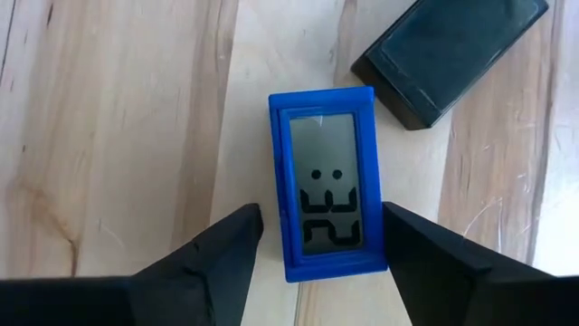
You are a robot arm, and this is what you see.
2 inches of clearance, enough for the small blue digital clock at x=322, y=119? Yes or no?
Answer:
yes
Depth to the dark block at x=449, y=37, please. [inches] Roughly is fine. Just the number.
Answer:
3
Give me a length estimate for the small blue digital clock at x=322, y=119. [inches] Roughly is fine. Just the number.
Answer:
2
